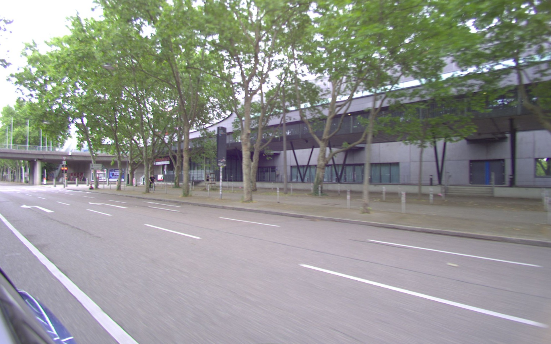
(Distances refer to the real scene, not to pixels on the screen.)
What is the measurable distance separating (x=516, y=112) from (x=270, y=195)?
17.9 meters

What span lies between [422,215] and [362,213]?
2383 millimetres

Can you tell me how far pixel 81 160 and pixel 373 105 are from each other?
67.0m

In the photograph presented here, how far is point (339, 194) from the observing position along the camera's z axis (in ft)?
74.1

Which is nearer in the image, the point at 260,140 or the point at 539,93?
the point at 539,93

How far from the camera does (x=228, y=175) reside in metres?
51.0

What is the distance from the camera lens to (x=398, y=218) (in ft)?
34.7

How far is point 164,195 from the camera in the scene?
24.0m

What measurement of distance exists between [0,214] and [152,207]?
5715 mm

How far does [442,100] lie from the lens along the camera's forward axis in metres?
18.2

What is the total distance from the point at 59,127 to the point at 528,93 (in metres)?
39.7

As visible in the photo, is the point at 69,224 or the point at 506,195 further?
the point at 506,195

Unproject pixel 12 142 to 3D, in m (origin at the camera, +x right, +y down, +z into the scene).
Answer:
(-60.14, -6.52, 66.59)

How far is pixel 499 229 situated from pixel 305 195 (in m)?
14.4

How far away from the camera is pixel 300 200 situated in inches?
727

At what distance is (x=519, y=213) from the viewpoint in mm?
11331

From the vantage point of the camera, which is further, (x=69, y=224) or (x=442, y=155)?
(x=442, y=155)

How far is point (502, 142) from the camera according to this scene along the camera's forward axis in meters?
29.0

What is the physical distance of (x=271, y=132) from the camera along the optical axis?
96.1 feet

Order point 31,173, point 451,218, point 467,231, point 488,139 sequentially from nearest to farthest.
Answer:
1. point 467,231
2. point 451,218
3. point 488,139
4. point 31,173

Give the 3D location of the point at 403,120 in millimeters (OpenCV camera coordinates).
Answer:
(8912, -3291, 19240)

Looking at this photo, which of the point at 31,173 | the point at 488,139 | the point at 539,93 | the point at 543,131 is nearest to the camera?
the point at 539,93

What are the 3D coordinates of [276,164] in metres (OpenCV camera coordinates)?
(0.92, -1.14, 49.60)
